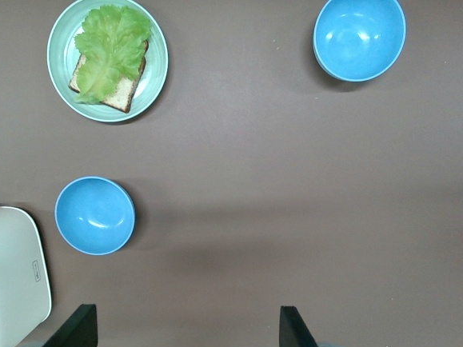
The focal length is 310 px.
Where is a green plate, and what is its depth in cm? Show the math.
Position in the image: (61, 51)
Edges: (47, 61), (168, 61)
Span in the image = 168 − 47 = 121 px
True span ≈ 19.9 cm
Distance from the camera = focal length × true span / span in the image = 310 × 19.9 / 121 = 51.0 cm
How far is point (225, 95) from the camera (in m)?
0.524
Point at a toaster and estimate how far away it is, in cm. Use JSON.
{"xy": [0, 279], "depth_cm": 45.6}
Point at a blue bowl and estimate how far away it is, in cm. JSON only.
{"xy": [359, 33], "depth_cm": 49.1}
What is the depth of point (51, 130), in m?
0.545
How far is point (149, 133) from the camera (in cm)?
53.9
